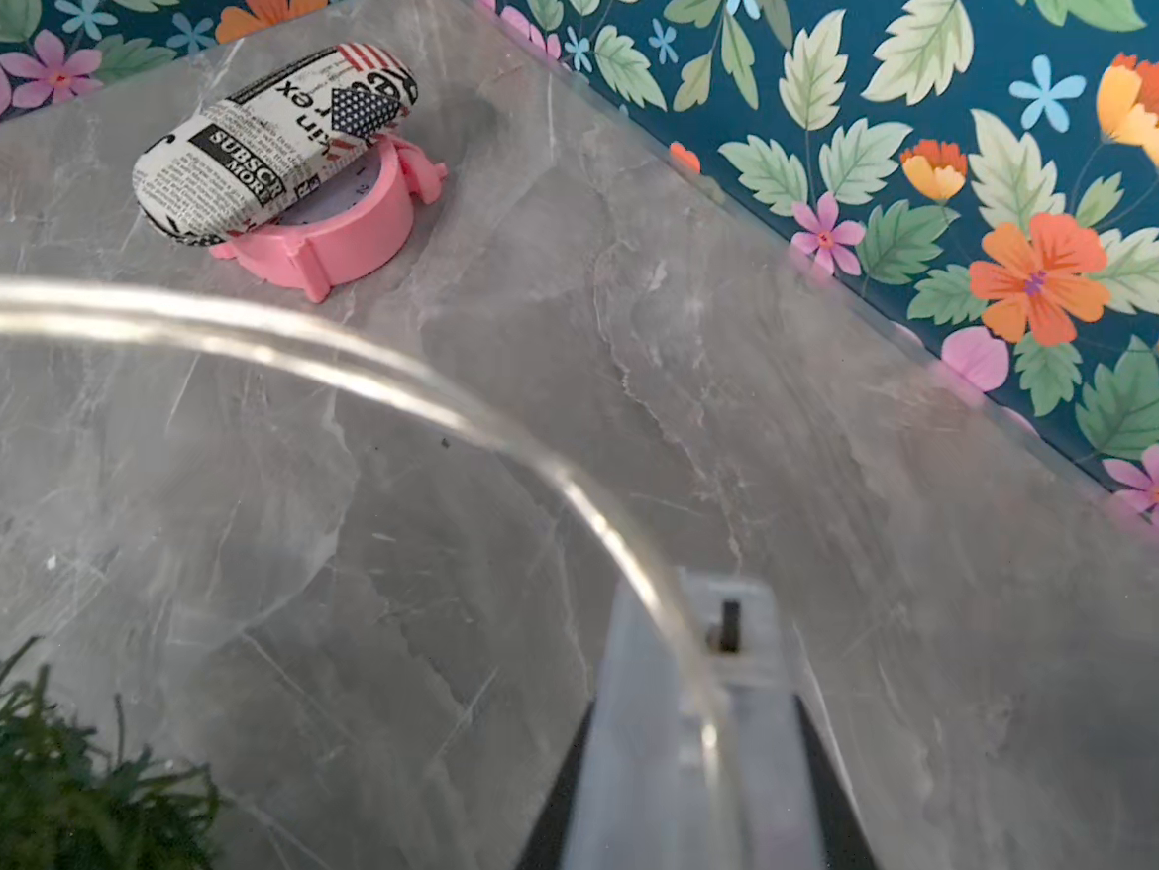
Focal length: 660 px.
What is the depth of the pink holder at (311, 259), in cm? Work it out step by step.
Real size ≈ 12.6 cm
Opposite edges: (263, 278), (438, 163)
Size in pixels = √((438 - 263)² + (278 - 163)²) = 209 px
Distance from the camera = focal length × real size / size in pixels = 660 × 12.6 / 209 = 39.8 cm
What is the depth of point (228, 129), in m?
0.350
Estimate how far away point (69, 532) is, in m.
0.309
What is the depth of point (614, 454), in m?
0.366
